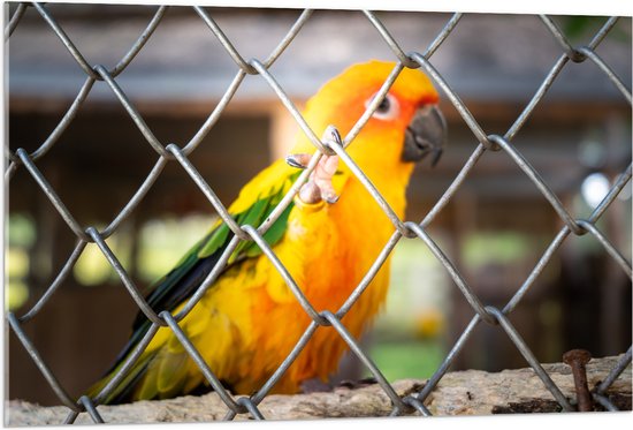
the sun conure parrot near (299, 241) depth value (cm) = 46.0
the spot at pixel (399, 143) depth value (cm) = 49.1
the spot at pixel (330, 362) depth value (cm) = 48.5
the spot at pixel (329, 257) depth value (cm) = 46.8
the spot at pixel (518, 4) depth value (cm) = 48.1
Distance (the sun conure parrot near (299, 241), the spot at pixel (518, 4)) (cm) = 14.3
